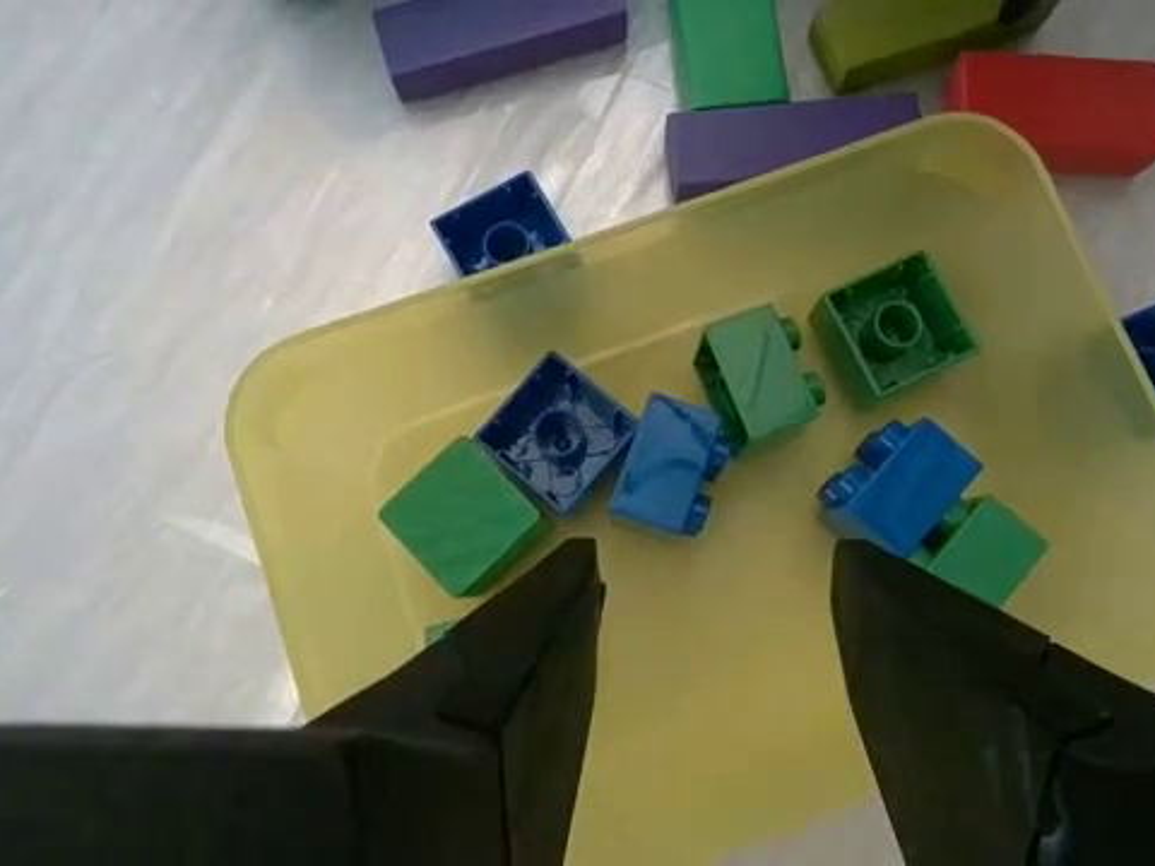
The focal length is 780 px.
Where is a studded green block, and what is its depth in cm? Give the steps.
Location: (766, 395)
Opposite edges: (734, 317), (783, 434)
Size in the image = sqrt((783 - 734)**2 + (434 - 317)**2) = 127 px
True size ~ 3.2 cm
Distance = focal length * true size / size in the image = 780 * 3.2 / 127 = 19.7 cm
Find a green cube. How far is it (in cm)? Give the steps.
Location: (460, 515)
Opposite edges: (419, 562), (507, 480)
Size in the image = sqrt((507 - 419)**2 + (562 - 480)**2) = 120 px
True size ~ 2.9 cm
Distance = focal length * true size / size in the image = 780 * 2.9 / 120 = 18.9 cm
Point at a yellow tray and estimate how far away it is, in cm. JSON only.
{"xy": [723, 754], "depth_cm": 21.0}
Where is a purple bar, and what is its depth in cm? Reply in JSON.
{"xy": [727, 143], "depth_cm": 22.8}
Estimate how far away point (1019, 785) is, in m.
0.06
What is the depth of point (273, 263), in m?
0.24
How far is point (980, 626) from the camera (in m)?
0.07
